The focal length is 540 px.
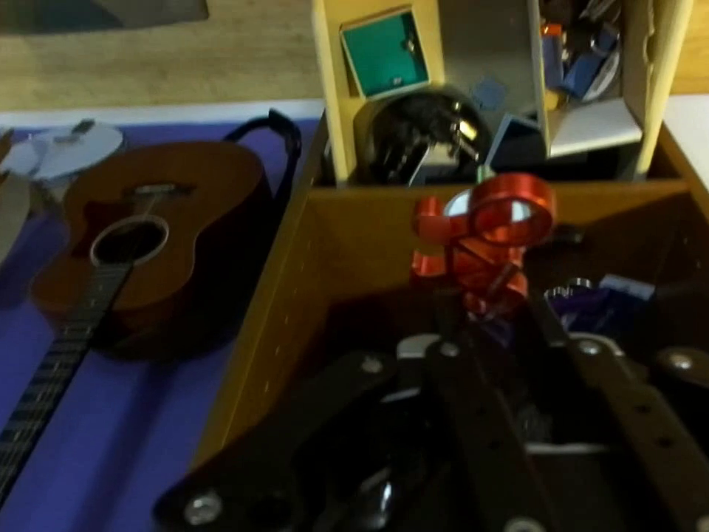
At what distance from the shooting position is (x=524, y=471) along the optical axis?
7.9 cm

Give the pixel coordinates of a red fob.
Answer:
(474, 275)

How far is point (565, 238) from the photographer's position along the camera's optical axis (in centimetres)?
48.7

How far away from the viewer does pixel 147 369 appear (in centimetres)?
83.4

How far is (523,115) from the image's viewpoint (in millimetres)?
548

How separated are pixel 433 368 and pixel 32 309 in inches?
43.95

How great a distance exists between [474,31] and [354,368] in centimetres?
47.1

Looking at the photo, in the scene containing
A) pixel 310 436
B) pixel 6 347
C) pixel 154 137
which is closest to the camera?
pixel 310 436

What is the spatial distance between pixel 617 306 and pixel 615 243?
0.267 feet

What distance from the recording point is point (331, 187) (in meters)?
0.553

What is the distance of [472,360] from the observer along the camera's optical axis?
12.2 cm

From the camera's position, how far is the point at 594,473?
8.8 centimetres

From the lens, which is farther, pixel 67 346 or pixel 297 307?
pixel 67 346

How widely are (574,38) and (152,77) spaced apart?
145.5 centimetres

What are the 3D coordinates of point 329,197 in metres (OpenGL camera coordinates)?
(-0.022, 0.063, -0.506)

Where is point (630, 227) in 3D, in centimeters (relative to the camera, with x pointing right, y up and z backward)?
(25.0, 3.5, -47.8)

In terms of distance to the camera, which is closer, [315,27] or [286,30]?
[315,27]

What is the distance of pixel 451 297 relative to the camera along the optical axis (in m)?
0.157
